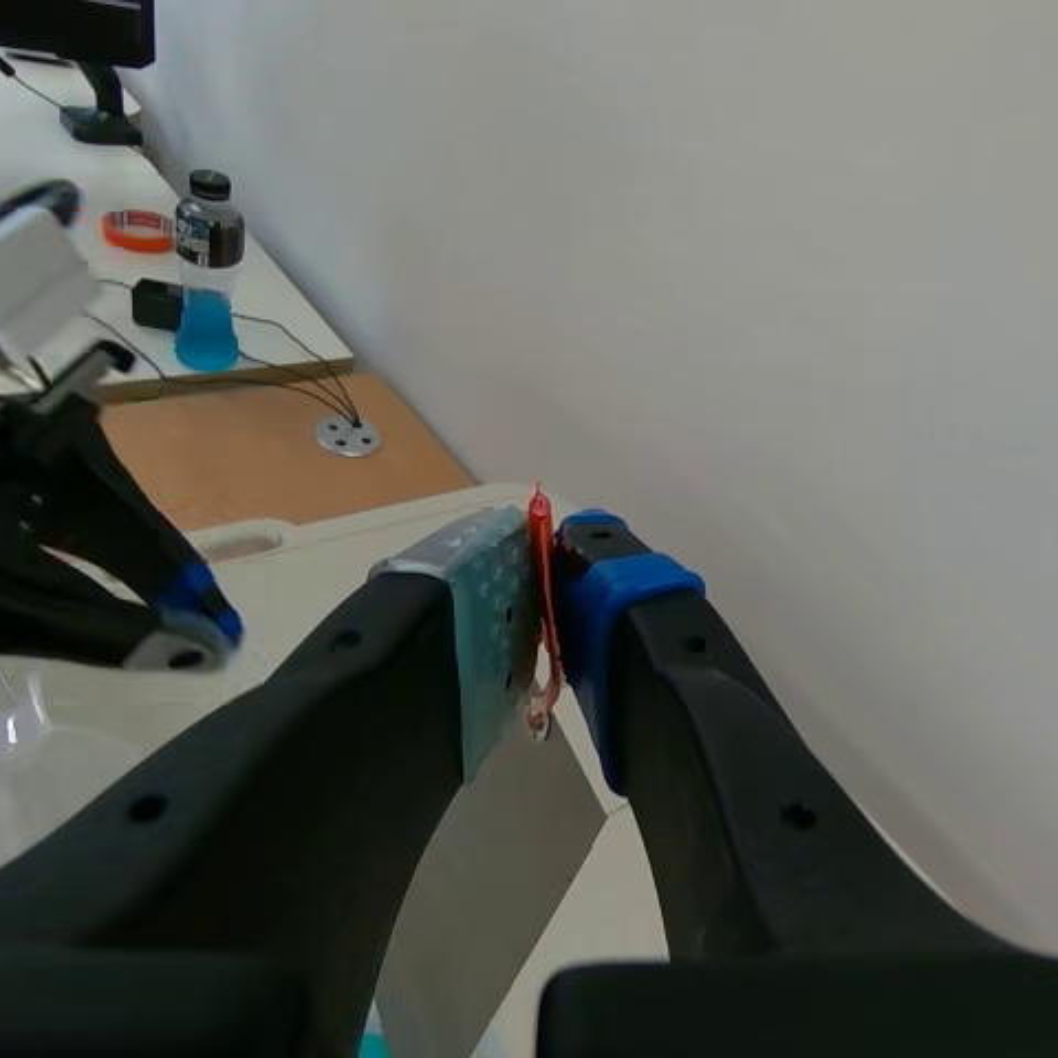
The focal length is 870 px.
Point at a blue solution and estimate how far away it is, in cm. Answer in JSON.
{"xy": [208, 347], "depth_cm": 99.1}
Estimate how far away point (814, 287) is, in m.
0.62
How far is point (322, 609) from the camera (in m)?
0.53
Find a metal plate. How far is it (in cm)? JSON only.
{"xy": [344, 439], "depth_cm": 99.1}
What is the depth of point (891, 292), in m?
0.58
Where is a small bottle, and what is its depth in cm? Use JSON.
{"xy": [208, 221], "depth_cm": 88.1}
